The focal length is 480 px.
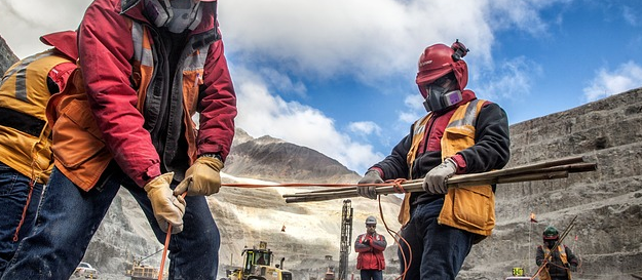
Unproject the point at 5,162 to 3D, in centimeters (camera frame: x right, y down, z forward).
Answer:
(-180, 13, 272)

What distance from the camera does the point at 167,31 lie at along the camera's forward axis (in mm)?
2207

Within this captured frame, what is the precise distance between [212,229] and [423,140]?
5.10 ft

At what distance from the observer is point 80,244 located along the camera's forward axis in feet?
6.23

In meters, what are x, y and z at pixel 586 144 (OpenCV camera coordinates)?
(9.23, 0.14, 16.77)

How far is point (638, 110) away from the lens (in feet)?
52.1

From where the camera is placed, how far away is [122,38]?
200 centimetres

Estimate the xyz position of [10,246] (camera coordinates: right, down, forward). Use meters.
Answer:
(-1.69, 0.58, 2.61)

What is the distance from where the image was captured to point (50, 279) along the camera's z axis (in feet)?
5.77

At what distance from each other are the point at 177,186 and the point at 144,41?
0.64m

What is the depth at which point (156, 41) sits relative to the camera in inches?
82.9

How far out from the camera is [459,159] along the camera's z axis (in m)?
2.61

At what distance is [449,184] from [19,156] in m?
2.44

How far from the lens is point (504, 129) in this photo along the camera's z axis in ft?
9.18

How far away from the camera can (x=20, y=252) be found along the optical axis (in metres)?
1.74

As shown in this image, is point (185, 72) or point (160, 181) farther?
point (185, 72)

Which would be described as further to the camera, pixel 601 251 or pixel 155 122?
pixel 601 251

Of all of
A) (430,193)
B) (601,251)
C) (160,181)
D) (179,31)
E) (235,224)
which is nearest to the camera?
(160,181)

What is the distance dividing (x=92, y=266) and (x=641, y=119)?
2458 centimetres

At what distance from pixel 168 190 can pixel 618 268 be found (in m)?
14.2

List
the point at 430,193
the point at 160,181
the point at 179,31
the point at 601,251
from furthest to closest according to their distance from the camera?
1. the point at 601,251
2. the point at 430,193
3. the point at 179,31
4. the point at 160,181

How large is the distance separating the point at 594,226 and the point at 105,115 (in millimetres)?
15668

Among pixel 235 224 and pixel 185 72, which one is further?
pixel 235 224
